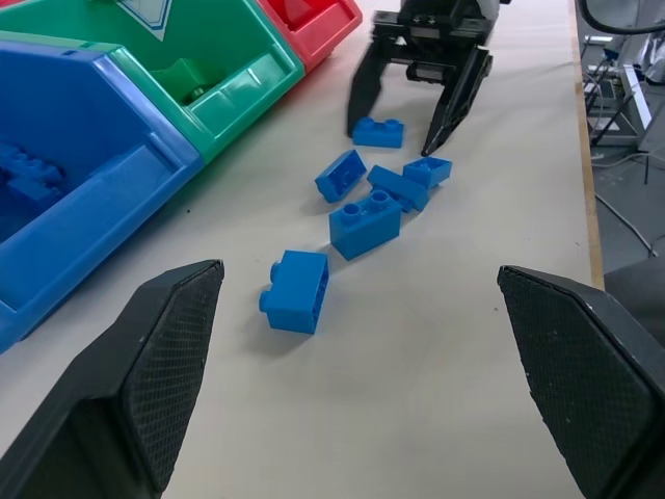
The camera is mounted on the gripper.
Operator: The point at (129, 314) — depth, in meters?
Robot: The point at (129, 314) sits about 0.069 m away.
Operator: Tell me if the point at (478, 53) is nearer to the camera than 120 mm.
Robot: no
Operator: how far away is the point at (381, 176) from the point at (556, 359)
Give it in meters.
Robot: Somewhere around 0.161 m.
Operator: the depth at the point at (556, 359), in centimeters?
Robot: 7.8 cm or so.
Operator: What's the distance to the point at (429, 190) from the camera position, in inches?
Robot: I'd say 8.8 in.
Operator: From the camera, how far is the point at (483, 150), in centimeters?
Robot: Its depth is about 24.5 cm.
